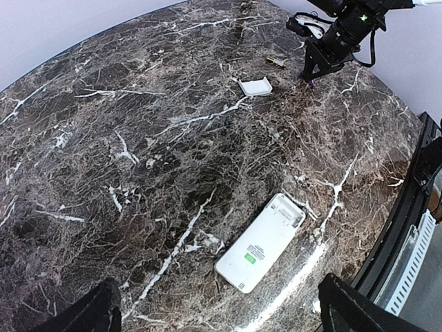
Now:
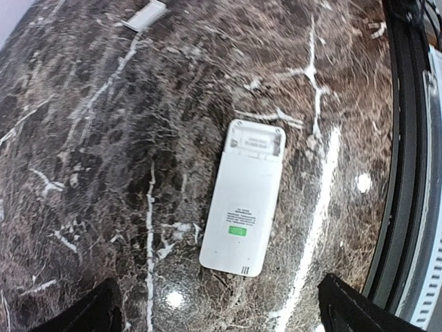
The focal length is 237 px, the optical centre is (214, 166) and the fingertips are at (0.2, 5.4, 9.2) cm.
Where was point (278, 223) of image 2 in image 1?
[273, 269]
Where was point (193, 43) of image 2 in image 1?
[277, 128]
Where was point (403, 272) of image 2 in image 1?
out of view
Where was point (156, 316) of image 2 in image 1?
[155, 289]
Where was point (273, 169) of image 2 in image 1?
[289, 234]
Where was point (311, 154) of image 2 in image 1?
[313, 239]
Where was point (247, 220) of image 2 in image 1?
[259, 255]
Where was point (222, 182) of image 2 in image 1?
[256, 225]
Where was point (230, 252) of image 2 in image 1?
[238, 269]
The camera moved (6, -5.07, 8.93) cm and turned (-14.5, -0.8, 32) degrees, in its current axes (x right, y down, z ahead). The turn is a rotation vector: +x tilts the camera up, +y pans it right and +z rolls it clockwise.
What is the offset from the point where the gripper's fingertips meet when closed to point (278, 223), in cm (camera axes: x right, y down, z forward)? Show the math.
Same point in image 1: (273, 269)
Lens distortion: too large to triangulate
Depth ≈ 20.8 cm
Right of the camera ≈ 5.9 cm
Down from the camera ≈ 5.2 cm
From the fingertips = (right, down, depth) - fingertips = (5.9, 5.2, 20.8) - (0.2, 5.4, 9.2) = (5.7, -0.2, 11.6) cm
Between the fingers? no
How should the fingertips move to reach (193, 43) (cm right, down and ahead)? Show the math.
Same point in image 1: (277, 128)
Lens distortion: too large to triangulate
Depth ≈ 25.7 cm
Right of the camera ≈ -2.5 cm
Down from the camera ≈ -14.8 cm
From the fingertips = (right, down, depth) - fingertips = (-2.5, -14.8, 25.7) - (0.2, 5.4, 9.2) = (-2.7, -20.2, 16.5) cm
Between the fingers? no
